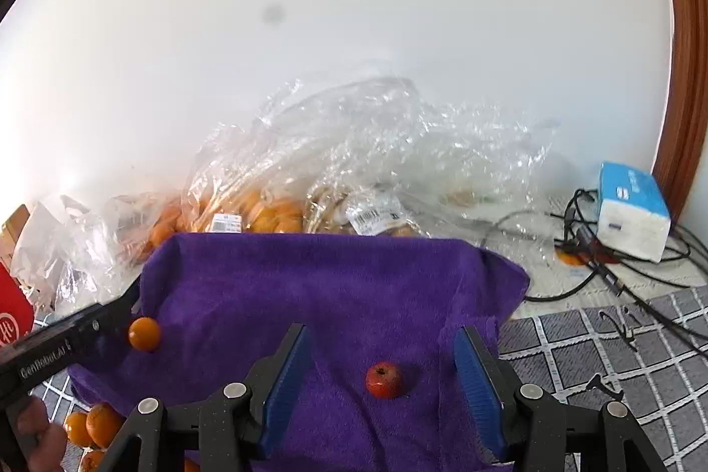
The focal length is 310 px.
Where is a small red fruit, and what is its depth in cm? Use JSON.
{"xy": [383, 380], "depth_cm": 17.3}
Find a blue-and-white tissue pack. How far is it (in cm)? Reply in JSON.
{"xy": [633, 226], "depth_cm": 24.6}
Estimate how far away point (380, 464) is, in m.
0.146
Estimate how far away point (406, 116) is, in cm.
31.5
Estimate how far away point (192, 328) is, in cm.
23.7
